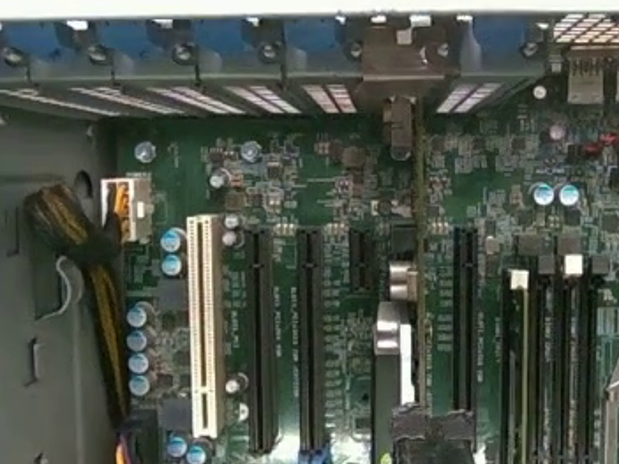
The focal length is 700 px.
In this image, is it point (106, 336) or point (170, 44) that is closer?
point (170, 44)

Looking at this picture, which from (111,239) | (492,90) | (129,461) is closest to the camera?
(492,90)

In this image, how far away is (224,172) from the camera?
278 millimetres

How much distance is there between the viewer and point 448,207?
271mm

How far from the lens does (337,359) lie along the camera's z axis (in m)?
0.281

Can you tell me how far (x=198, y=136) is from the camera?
280 mm

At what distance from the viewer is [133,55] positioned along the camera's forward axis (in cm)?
16.4

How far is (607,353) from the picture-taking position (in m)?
0.268

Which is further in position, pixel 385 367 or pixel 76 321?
pixel 76 321

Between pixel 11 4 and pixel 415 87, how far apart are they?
3.67 inches

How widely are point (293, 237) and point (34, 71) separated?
129 mm

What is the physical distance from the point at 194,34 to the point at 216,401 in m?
0.161

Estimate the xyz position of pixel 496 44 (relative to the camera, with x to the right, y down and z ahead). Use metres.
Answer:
(0.043, -0.043, 0.154)

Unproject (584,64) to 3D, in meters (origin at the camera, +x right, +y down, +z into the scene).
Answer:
(0.101, -0.062, 0.245)

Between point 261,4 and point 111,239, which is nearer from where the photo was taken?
point 261,4

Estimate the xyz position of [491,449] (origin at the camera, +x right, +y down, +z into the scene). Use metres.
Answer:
(0.074, 0.088, 0.275)

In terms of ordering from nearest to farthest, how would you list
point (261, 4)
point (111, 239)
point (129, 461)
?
point (261, 4)
point (111, 239)
point (129, 461)

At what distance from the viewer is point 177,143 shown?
281 millimetres

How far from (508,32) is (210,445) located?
208mm

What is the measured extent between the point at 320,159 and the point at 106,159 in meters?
0.084

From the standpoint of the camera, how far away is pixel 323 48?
156 millimetres

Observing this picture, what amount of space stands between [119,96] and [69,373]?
0.109 m

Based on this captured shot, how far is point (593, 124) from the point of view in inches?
10.27
